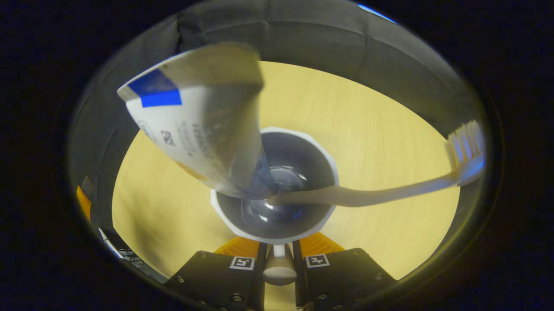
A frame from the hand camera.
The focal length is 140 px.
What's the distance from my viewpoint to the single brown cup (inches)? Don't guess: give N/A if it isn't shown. N/A
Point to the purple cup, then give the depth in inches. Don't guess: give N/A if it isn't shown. N/A
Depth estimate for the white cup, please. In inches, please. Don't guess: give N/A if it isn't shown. That's 3.7 inches.
